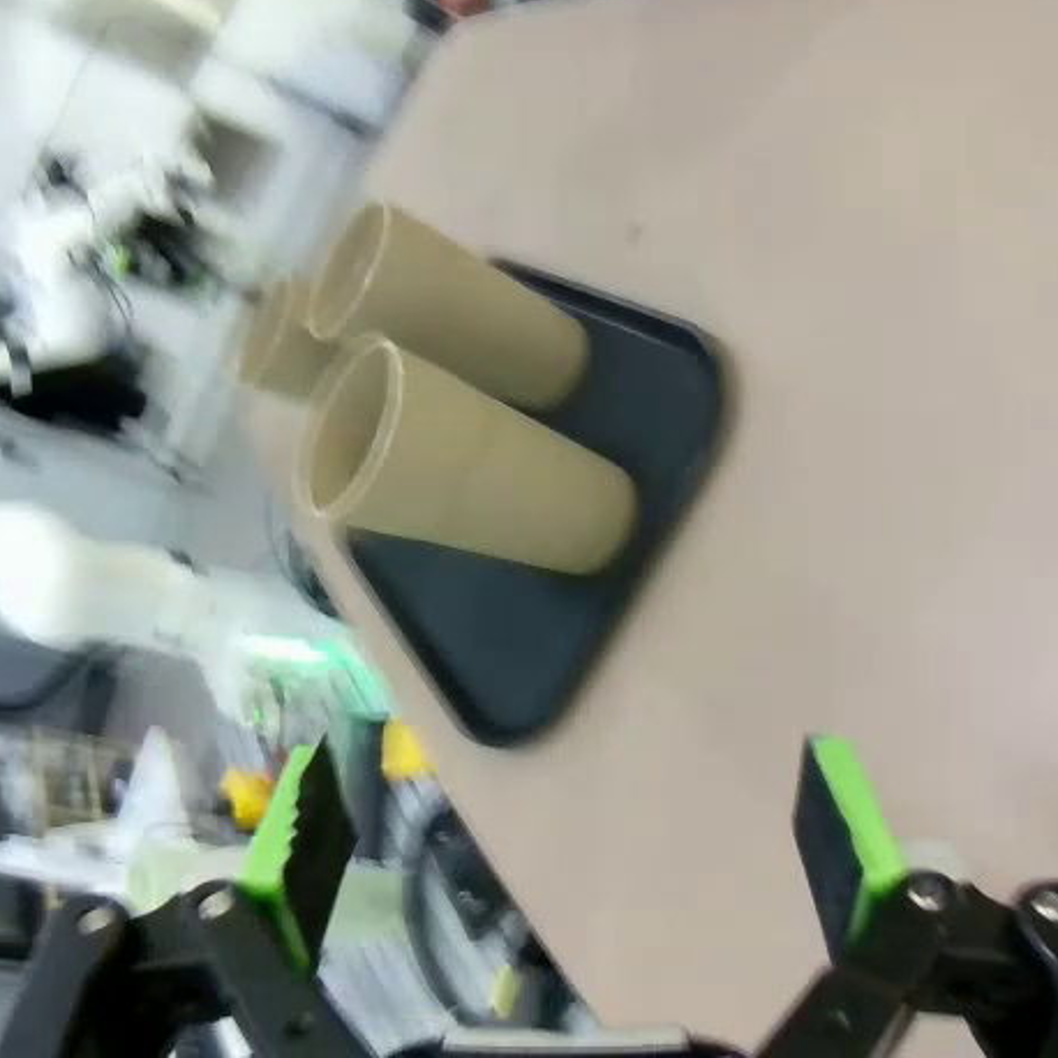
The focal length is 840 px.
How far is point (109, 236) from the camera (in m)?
0.73
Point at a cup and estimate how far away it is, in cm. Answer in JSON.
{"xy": [414, 456], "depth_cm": 34.8}
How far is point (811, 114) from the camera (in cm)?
42.4
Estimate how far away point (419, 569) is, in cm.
58.3
